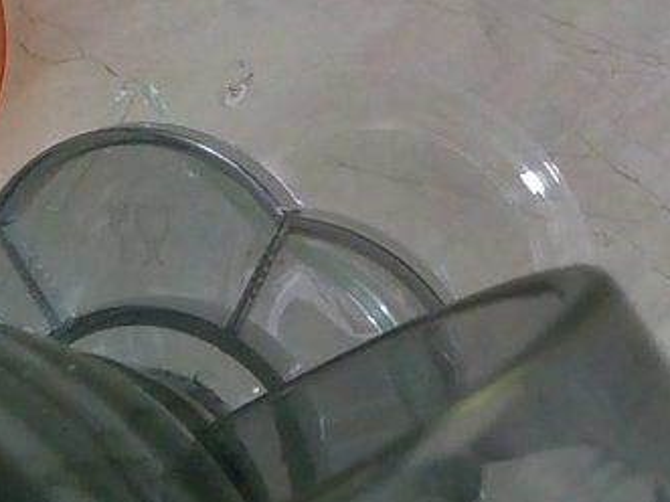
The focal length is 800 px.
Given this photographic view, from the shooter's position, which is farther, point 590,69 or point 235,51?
point 235,51

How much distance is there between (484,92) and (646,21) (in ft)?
0.146

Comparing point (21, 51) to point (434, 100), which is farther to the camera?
point (21, 51)

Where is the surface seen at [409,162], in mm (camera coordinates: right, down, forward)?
(20, -24, 212)

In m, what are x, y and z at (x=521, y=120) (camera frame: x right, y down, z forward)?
(0.048, -0.034, 0.201)

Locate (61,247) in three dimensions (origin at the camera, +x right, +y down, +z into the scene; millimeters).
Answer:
(-37, -1, 115)

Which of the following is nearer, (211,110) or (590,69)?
(590,69)

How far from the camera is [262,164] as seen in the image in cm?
22.5

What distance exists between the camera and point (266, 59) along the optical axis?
0.717ft

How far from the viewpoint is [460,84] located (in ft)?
0.668

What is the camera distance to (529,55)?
7.74 inches

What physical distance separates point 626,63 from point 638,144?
2.1 cm

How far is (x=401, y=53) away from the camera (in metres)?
0.207

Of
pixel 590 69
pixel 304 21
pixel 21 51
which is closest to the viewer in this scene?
pixel 590 69

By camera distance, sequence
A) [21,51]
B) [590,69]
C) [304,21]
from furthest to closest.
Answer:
1. [21,51]
2. [304,21]
3. [590,69]

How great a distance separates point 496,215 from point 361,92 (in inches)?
1.94

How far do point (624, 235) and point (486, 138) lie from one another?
0.044 m

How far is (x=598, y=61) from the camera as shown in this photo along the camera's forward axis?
0.629 ft

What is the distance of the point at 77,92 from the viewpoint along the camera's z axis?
0.781 ft

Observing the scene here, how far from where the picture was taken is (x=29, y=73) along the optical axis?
9.52 inches

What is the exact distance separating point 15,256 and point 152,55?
12.6cm

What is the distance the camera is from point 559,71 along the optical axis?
0.640 ft
